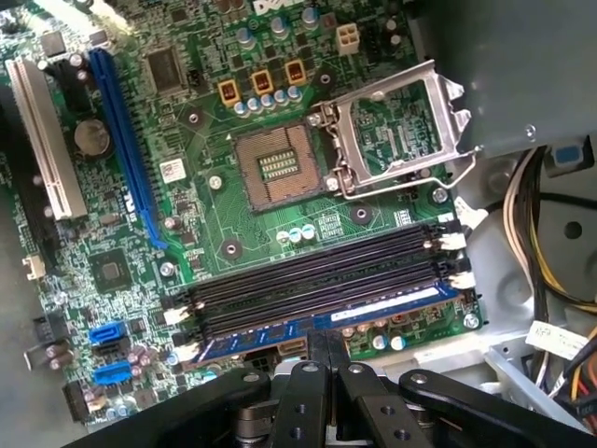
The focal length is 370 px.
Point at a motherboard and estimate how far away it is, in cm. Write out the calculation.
Pixel: (227, 181)
Endpoints: (13, 214), (450, 192)
Span in the image = sqrt((450 - 13)^2 + (214 - 192)^2) = 438 px
Physical span: about 25.0 cm
Distance = focal length * physical span / span in the image = 370 * 25.0 / 438 = 21.1 cm
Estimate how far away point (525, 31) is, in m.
0.120
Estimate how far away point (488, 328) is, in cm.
21.5
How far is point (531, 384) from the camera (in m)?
0.168
